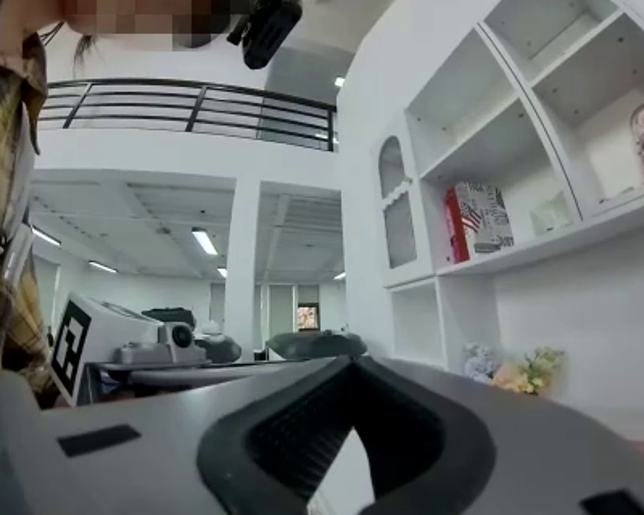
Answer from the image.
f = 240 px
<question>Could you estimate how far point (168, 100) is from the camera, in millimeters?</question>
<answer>Approx. 2158 millimeters.</answer>
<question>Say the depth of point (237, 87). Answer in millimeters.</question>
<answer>Approx. 2376 millimeters.</answer>
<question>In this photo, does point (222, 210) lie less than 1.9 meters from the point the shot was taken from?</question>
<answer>No.</answer>
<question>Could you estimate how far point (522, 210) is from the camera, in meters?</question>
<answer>Approx. 0.568 meters.</answer>
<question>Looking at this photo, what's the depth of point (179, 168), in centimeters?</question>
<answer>Approx. 184.8 centimeters.</answer>
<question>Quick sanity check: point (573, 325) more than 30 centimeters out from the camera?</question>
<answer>Yes.</answer>
